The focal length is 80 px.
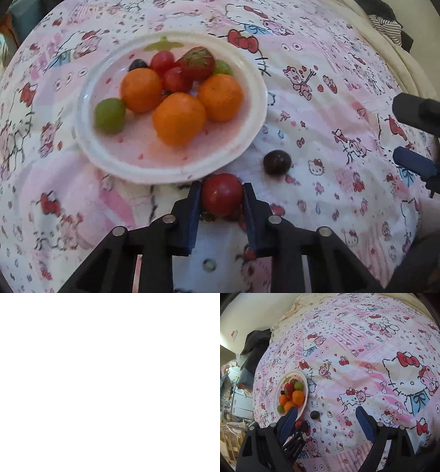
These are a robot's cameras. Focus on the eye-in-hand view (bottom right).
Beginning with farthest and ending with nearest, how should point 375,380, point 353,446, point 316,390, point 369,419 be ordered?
point 316,390, point 375,380, point 353,446, point 369,419

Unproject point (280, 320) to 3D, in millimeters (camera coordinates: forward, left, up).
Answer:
(931, 751, 1055)

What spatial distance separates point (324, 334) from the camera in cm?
28.2

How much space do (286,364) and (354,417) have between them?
35.9 centimetres

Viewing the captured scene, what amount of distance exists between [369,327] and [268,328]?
1.618m

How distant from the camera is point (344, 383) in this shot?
19.9 cm

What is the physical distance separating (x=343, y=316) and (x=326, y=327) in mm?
93

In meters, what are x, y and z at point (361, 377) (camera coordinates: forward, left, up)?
(0.178, -0.079, 0.016)

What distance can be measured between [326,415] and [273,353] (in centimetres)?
64.1

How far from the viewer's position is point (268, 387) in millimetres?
367

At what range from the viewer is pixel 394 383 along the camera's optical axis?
132 mm

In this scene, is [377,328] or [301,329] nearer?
[377,328]

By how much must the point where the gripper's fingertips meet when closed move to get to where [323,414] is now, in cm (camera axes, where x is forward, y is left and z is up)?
(7.6, 1.0, -3.9)

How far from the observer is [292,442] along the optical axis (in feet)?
0.459

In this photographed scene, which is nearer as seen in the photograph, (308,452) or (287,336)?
(308,452)

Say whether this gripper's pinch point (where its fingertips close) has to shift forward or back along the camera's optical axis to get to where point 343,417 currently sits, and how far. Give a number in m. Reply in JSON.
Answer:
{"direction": "forward", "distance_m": 0.036}

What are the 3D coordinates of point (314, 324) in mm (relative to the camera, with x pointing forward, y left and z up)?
(363, 65, 314)

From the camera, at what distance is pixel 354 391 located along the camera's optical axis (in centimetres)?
18.2

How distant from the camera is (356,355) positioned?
190mm

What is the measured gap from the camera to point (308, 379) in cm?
26.3

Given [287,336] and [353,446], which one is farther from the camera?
[287,336]

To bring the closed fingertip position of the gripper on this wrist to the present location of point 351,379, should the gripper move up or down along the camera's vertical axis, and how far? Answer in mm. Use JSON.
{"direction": "up", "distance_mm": 49}

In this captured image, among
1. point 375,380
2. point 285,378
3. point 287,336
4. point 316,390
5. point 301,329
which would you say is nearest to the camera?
point 375,380

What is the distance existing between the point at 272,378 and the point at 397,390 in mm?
507

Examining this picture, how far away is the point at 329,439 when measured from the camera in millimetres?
163

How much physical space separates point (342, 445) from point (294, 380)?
0.244 metres

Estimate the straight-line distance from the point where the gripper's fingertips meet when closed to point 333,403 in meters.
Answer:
0.066
